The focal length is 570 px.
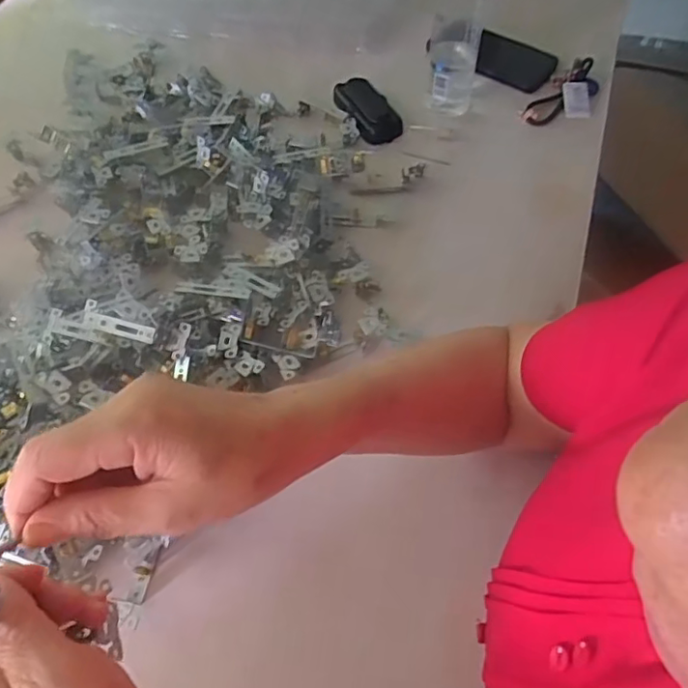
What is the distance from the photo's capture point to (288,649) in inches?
16.96

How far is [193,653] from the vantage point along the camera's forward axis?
1.366 ft

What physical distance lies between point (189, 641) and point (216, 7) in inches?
30.05

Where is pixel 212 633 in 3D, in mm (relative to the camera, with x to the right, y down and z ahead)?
(-99, 217, 426)

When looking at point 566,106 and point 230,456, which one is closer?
point 230,456

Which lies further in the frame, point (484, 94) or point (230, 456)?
point (484, 94)

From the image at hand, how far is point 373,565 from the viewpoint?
1.511 ft

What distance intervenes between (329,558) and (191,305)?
265mm

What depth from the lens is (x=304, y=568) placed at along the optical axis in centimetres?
45.7

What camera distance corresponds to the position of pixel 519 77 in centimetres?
74.6

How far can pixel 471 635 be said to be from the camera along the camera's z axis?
17.34 inches

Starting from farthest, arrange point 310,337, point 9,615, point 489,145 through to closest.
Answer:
point 489,145 → point 310,337 → point 9,615

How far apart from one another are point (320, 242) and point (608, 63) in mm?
499

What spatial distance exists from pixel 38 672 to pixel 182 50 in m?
0.841

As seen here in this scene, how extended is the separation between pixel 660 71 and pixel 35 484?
7.627ft

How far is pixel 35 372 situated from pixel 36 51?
1.802ft

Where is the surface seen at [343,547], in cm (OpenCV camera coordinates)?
(0.0, 16.6, 46.3)

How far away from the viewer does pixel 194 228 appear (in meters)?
0.612

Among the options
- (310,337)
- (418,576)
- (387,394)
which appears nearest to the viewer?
(387,394)

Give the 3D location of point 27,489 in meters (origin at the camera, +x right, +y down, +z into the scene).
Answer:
(-0.139, 0.064, 0.252)

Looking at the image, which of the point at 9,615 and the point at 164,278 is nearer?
the point at 9,615

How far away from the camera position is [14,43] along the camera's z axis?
0.782 meters

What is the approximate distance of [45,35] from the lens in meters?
0.791
